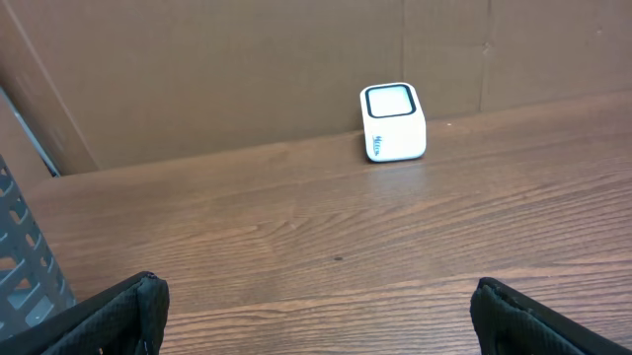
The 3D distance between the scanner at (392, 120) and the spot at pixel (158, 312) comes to 434 millimetres.
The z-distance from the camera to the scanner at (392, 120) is 479 millimetres.
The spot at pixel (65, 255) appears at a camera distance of 414 millimetres.
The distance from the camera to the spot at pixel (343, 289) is 305 millimetres.
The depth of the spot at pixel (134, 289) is 83 millimetres.
